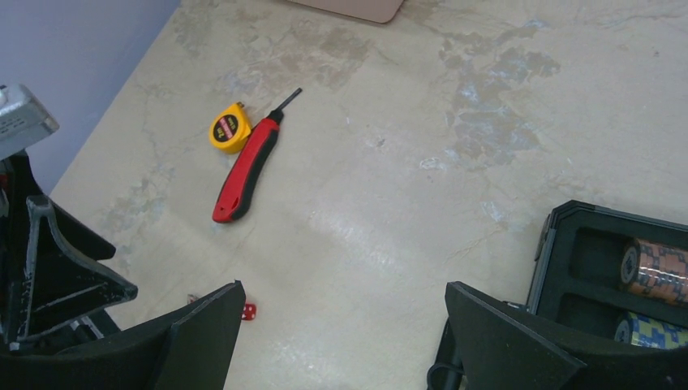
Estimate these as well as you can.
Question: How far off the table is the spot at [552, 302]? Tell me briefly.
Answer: Its height is 5.3 centimeters.

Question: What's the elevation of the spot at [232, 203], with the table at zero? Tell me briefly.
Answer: It's 2.1 centimeters up.

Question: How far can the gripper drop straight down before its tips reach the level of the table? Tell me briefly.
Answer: The drop is 21.3 centimeters.

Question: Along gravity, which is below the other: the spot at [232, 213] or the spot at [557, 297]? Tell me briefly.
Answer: The spot at [232, 213] is lower.

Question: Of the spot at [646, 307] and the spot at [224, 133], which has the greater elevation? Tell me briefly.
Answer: It's the spot at [646, 307].

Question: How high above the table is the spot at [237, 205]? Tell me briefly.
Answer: Its height is 2.0 centimeters.

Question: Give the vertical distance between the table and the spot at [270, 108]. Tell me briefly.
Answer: It's 0.0 centimeters up.

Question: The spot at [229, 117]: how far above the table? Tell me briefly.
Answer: It's 2.0 centimeters up.

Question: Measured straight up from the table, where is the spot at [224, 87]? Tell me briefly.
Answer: Its height is 0.0 centimeters.

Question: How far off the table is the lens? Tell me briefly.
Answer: It's 35.4 centimeters up.

